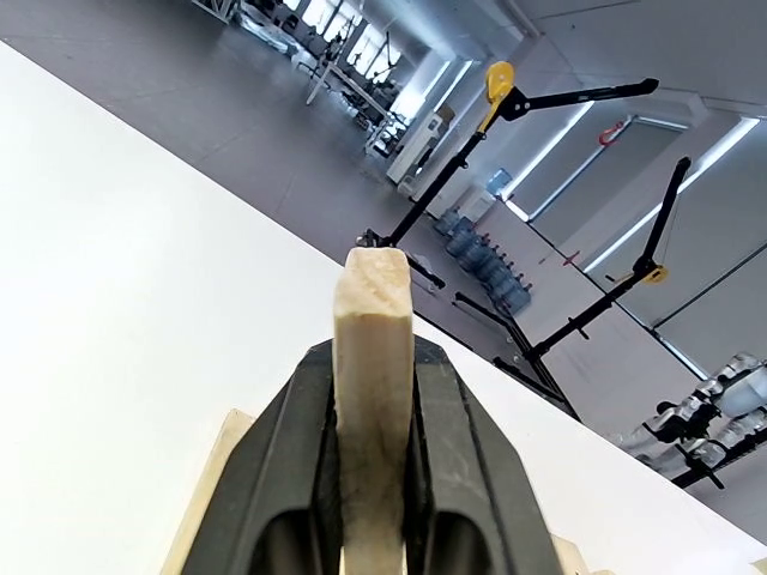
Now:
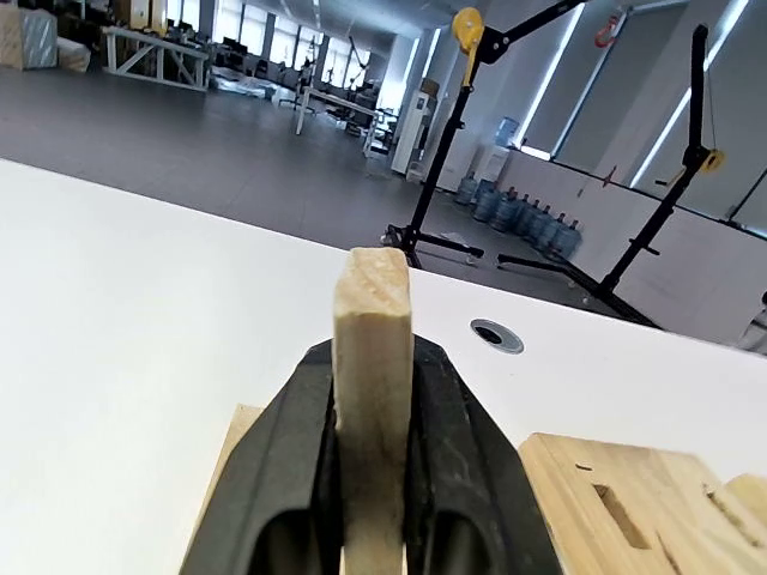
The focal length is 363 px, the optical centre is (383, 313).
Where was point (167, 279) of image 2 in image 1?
[174, 258]
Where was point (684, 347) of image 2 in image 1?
[591, 442]
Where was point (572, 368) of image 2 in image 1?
hidden
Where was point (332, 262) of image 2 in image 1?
[327, 280]
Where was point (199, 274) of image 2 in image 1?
[206, 261]
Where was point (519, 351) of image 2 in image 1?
hidden
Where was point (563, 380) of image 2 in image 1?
hidden
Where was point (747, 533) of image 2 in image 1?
out of view
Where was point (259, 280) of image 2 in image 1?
[260, 282]
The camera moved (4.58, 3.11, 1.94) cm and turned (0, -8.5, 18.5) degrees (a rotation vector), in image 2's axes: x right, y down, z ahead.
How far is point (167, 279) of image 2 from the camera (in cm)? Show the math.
Match in image 1: (174, 258)
Lens distortion: small
Without the rotation = (174, 258) rotated by (0, 8.5, -18.5) degrees = (234, 318)
Shift in x = 234 − 167 = 67 px
Pixels from centre = 234 − 383 = -149 px
Depth = (focal length × move right − pixels from centre × move ahead) ÷ shift = (363 × 4.58 − (-149) × 1.94) ÷ 67 = (1662.54 − (-289.06)) ÷ 67 = 1951.6 ÷ 67 = 29.1 cm
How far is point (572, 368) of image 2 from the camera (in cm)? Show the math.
Match in image 1: hidden, so can't triangulate
Estimated depth ≈ 37.6 cm
